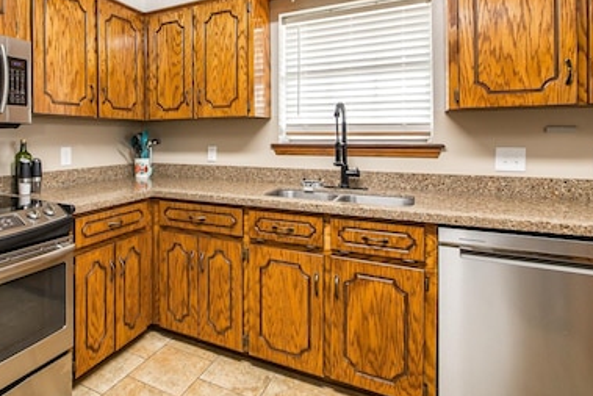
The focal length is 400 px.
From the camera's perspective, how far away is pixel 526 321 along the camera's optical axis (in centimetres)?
182

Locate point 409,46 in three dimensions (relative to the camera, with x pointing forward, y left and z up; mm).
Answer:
(2390, -637, 899)

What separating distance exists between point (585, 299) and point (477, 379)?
20.4 inches

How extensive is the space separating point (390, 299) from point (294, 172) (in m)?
1.02

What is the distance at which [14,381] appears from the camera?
5.13 ft

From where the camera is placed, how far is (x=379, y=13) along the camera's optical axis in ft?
7.90

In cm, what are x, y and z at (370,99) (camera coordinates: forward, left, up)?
(251, -43, 62)

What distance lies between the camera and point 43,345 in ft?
5.50

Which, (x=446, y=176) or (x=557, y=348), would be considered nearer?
(x=557, y=348)

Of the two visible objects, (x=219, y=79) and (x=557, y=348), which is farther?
(x=219, y=79)

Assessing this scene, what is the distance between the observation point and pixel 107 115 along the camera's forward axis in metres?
2.35

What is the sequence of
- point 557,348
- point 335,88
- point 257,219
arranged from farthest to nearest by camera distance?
point 335,88, point 257,219, point 557,348

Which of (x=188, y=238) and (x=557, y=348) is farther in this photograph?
(x=188, y=238)

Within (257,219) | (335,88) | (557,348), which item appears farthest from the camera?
(335,88)

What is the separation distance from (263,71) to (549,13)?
1.47 meters

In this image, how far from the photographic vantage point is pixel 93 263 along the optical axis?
195cm

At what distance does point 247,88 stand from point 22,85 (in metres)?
1.29

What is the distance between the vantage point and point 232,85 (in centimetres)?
248

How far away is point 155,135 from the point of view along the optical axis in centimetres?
303

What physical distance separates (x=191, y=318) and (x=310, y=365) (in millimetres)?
719

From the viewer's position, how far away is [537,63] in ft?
6.37

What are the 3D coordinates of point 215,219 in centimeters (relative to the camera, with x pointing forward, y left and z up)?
(221, 47, -12)

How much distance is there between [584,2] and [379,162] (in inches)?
45.4
